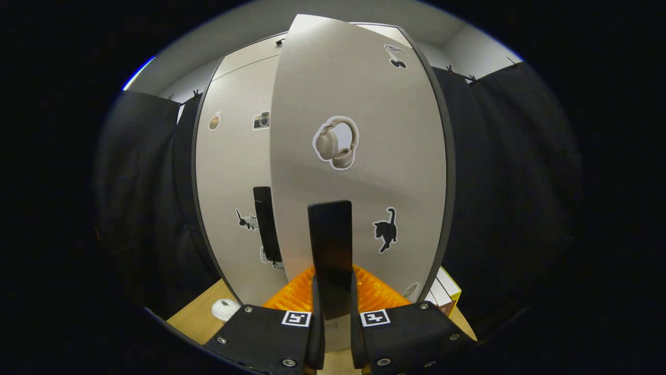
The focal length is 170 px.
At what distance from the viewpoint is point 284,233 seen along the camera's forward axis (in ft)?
0.382

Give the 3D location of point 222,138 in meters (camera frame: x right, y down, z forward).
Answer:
(-0.119, -0.064, 0.139)

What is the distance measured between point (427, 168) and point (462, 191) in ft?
2.473

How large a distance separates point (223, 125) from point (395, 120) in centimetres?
17.4

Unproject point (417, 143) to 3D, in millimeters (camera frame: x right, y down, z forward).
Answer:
(77, -51, 135)

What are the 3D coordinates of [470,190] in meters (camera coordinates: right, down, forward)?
(0.677, -0.007, 0.621)

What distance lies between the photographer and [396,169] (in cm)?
13.4

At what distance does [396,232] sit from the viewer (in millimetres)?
143

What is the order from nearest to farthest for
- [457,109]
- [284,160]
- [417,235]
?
[284,160] < [417,235] < [457,109]

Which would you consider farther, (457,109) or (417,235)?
(457,109)

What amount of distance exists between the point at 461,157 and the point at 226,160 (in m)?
0.918

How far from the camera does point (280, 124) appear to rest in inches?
4.15

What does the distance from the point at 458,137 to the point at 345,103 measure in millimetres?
850

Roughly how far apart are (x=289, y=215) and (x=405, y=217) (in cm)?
10.3

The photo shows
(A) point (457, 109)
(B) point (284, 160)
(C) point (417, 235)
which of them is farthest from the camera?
(A) point (457, 109)

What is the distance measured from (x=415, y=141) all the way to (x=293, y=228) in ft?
0.444

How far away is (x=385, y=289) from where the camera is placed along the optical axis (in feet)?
0.296

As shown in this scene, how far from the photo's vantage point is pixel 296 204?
11.4 centimetres

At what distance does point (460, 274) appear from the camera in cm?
61.9

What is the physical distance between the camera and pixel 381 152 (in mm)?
128

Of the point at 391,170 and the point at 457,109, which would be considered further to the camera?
the point at 457,109

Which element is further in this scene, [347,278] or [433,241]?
[433,241]

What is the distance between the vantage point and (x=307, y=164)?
11.4 centimetres
